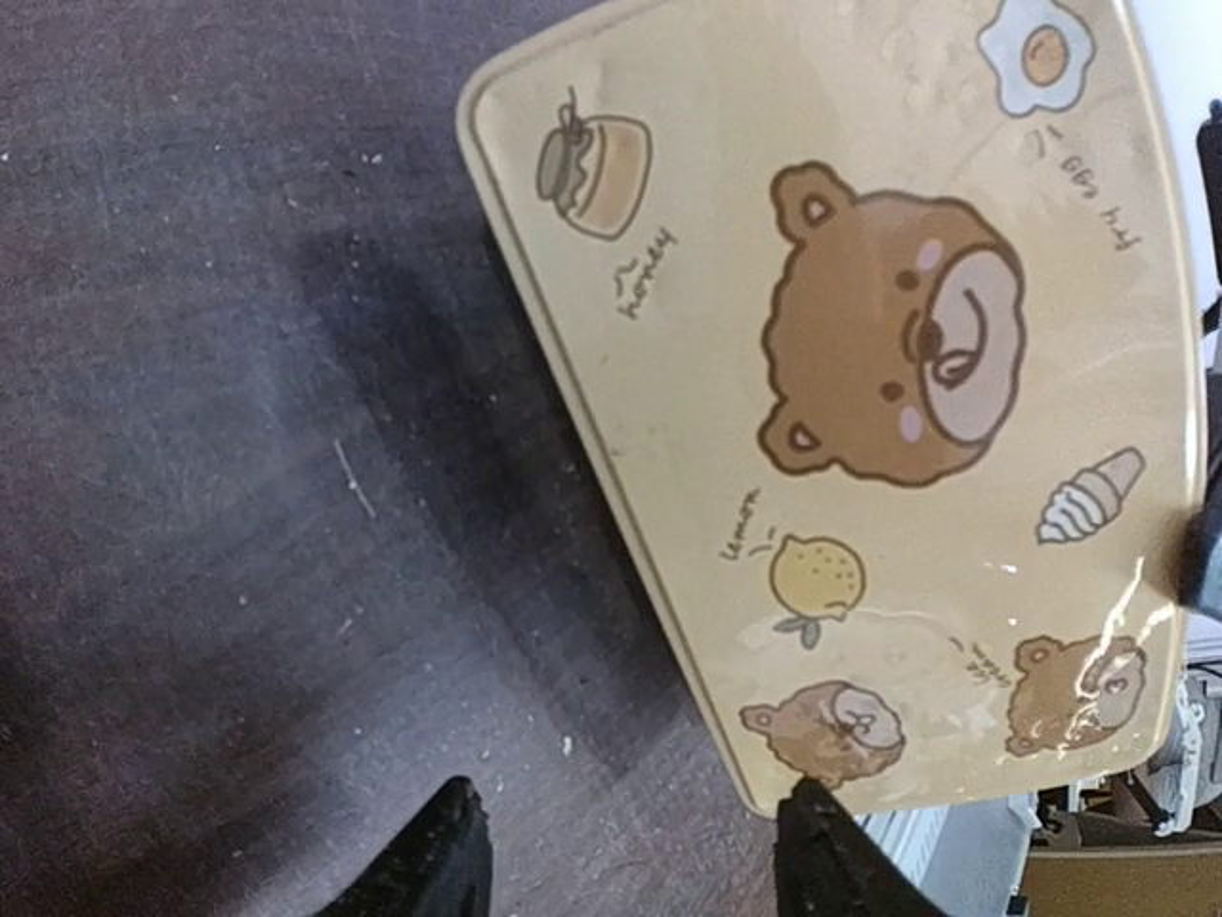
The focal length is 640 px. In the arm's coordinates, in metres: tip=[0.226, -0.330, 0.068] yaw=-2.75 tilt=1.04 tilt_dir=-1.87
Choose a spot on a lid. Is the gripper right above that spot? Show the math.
Lid: pixel (863, 300)
Where the gripper would land: (438, 765)
Offset right in the image ≈ 0.007 m
Offset up in the image ≈ 0.078 m
Image right, in the arm's axes = (cos(yaw), sin(yaw)) = (cos(-2.75), sin(-2.75)) = (-0.924, -0.382)
Image up, in the arm's axes = (-sin(yaw), cos(yaw)) = (0.382, -0.924)
Move = offset right × image right + offset up × image up = 0.007 × (-0.924, -0.382) + 0.078 × (0.382, -0.924) = (0.023, -0.075) m
New position = tip + move = (0.226, -0.330) + (0.023, -0.075) = (0.249, -0.405) m
Distance to move = √(0.023² + (-0.075)²) = 0.078 m
Lined up (within 0.02 m)? 0.078 ≥ 0.02, so no
